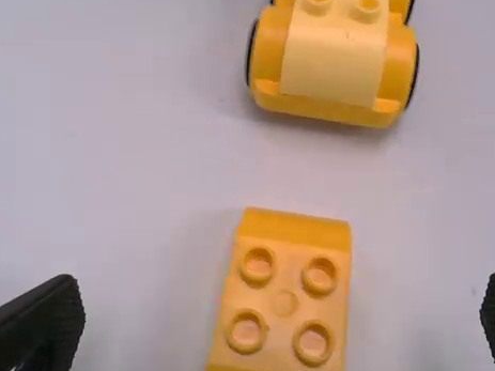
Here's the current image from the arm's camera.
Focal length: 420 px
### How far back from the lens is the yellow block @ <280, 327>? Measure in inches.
~4in

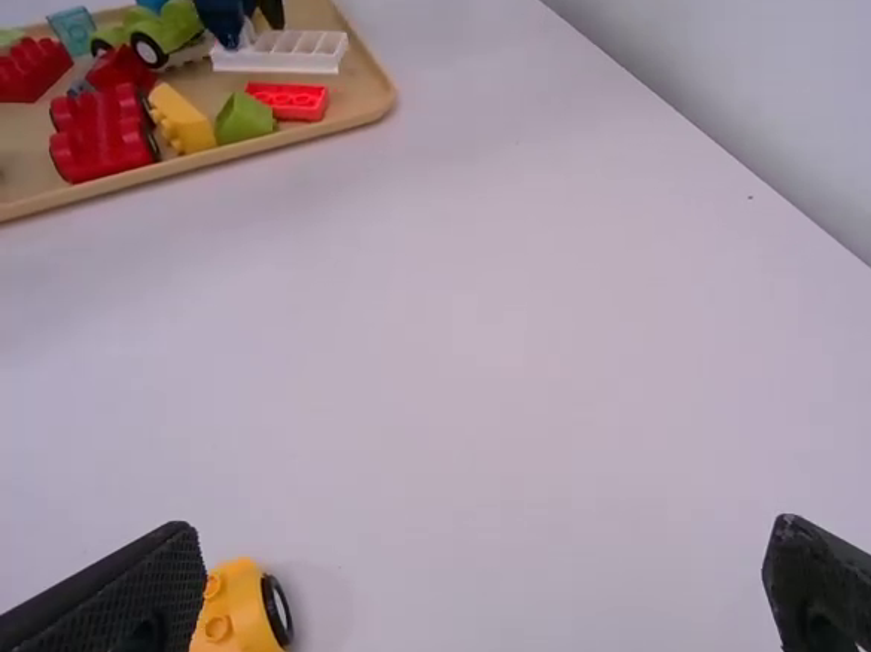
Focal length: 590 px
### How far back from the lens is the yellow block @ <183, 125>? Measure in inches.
~16in

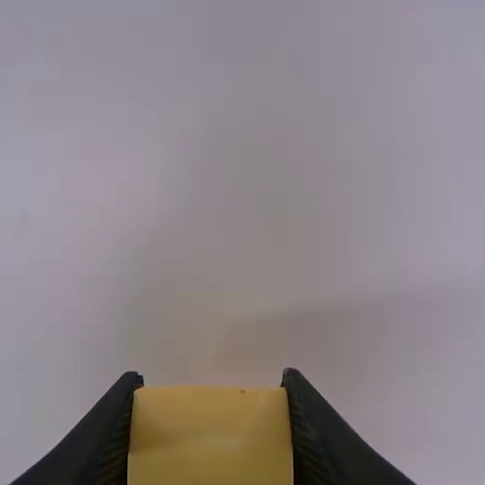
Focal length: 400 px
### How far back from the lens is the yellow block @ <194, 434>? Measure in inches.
~3in

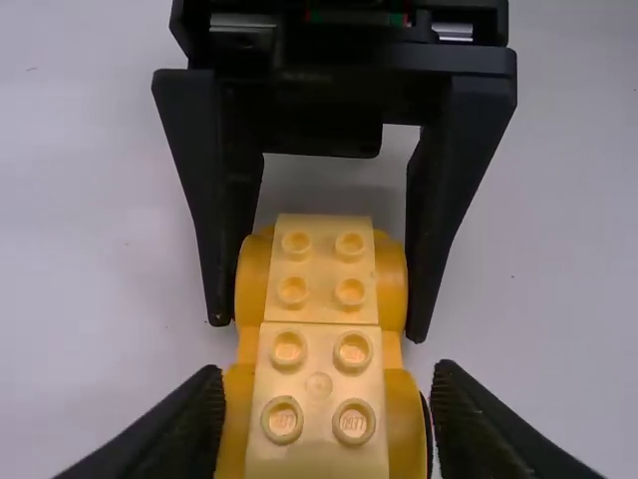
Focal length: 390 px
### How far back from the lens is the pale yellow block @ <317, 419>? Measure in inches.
~4in

